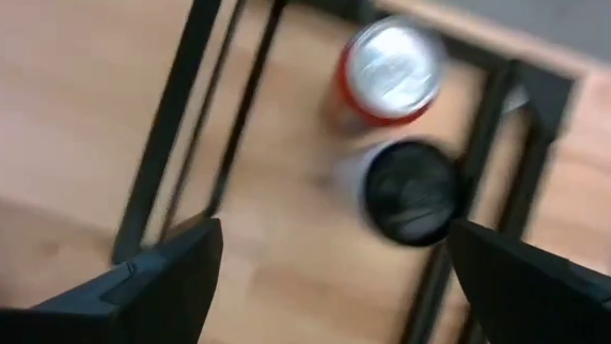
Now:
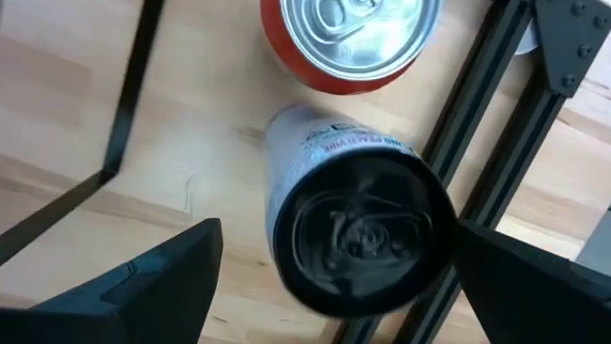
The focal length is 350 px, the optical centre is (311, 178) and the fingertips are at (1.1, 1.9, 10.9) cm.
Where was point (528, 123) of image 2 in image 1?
[532, 157]
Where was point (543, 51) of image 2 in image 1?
[534, 103]
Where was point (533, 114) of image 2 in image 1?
[536, 150]
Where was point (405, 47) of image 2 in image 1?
[424, 94]
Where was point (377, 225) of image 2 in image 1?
[419, 185]
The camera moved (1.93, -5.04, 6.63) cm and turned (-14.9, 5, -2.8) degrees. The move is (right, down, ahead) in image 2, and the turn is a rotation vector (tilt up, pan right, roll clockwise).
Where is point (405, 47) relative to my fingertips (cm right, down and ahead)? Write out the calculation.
In image 1: (424, 94)
Lens distortion: small
Corrected for the turn = (424, 94) rotated by (14.9, -5, 2.8) degrees = (407, -2)
Shift in y = -2 − 47 = -49 px
Pixels from centre = -2 − 178 = -180 px
Depth = (focal length × move down − pixels from centre × move ahead) / shift = (350 × (-5.04) − (-180) × 6.63) / (-49) = (-1764 − (-1193.4)) / (-49) = -570.6 / (-49) = 11.6 cm
Right of the camera = (x − centre x) × depth / focal length = (405 − 311) × 11.6 / 350 = 3.1 cm
Down from the camera = (y − centre y) × depth / focal length = (47 − 178) × 11.6 / 350 = -4.3 cm
From the fingertips = (right, down, depth) − fingertips = (3.1, -4.3, 11.6) − (1.1, 1.9, 10.9) = (2.0, -6.2, 0.7) cm
Between the fingers? no
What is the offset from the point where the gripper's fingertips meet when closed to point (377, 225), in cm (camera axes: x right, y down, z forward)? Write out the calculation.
In image 1: (419, 185)
Lens distortion: small
Corrected for the turn = (419, 185) rotated by (14.9, -5, 2.8) degrees = (390, 98)
Shift in y = 98 − 225 = -127 px
Pixels from centre = 98 − 178 = -80 px
Depth = (focal length × move down − pixels from centre × move ahead) / shift = (350 × (-5.04) − (-80) × 6.63) / (-127) = (-1764 − (-530.4)) / (-127) = -1233.6 / (-127) = 9.7 cm
Right of the camera = (x − centre x) × depth / focal length = (377 − 311) × 9.7 / 350 = 1.8 cm
Down from the camera = (y − centre y) × depth / focal length = (225 − 178) × 9.7 / 350 = 1.3 cm
From the fingertips = (right, down, depth) − fingertips = (1.8, 1.3, 9.7) − (1.1, 1.9, 10.9) = (0.7, -0.6, -1.2) cm
Between the fingers? yes
